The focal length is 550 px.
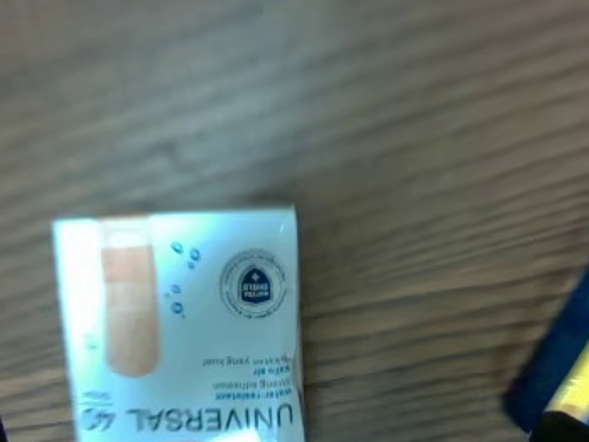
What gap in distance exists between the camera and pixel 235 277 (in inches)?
6.87

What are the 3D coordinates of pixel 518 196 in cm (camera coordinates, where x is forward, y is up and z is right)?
(21.8, 0.9, 8.6)

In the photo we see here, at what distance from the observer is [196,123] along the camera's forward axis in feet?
0.682

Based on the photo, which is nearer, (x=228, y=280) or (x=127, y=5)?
(x=228, y=280)

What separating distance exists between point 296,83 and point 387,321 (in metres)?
0.099

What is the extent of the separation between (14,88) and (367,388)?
18.1 centimetres

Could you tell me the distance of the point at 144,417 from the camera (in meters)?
0.177

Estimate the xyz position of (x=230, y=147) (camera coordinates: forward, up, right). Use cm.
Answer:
(20.9, 2.8, -2.5)

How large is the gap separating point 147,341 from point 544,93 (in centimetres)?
17.2

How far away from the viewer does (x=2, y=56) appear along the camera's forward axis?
0.659 ft

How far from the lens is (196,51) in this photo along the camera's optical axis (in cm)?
20.6

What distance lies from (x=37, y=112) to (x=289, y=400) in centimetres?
14.1

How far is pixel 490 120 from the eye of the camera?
215mm

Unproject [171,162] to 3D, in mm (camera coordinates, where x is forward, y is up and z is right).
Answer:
(208, 22, -48)

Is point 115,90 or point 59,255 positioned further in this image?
point 115,90

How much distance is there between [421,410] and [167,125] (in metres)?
0.152

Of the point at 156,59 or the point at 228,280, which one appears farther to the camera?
the point at 156,59

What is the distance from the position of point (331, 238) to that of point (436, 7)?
94 millimetres

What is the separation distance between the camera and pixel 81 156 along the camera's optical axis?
206mm

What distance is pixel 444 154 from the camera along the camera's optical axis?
0.705ft

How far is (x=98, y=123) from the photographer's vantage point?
0.674ft
